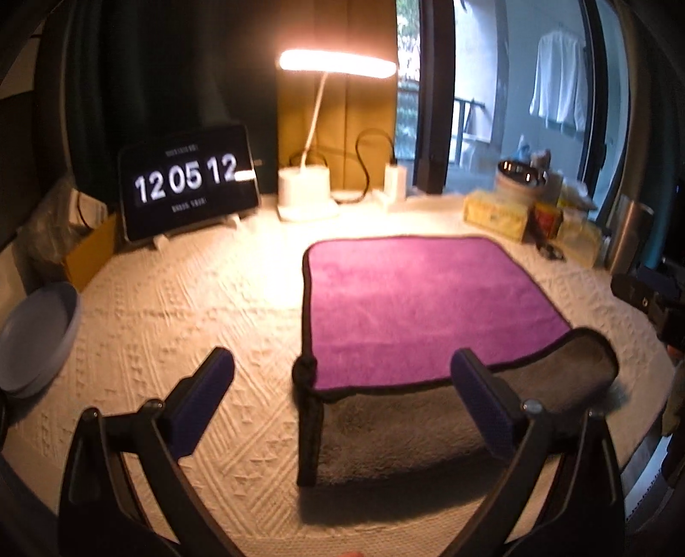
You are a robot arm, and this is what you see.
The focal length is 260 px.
Compare the lit desk lamp located at [308, 193] with the point at [268, 271]: which one is closer to the camera? Tell me briefly. Answer: That would be the point at [268, 271].
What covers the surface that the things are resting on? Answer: A pale, textured tablecloth
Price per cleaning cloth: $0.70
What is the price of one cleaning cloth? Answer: $0.70
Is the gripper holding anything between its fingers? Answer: No, it doesn't appear to be holding anything
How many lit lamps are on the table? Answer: There is one lit lamp on the table.
